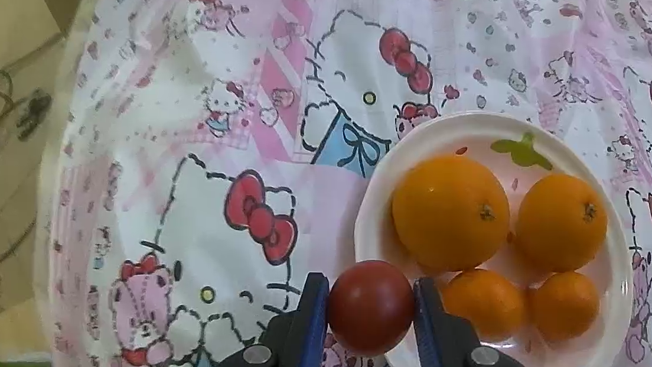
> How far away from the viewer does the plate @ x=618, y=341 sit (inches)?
7.2 in.
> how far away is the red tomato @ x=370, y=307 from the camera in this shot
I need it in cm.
10.7 cm.
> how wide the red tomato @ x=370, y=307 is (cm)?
3.0 cm.
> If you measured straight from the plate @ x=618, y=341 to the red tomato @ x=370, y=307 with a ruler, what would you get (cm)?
18.9 cm.
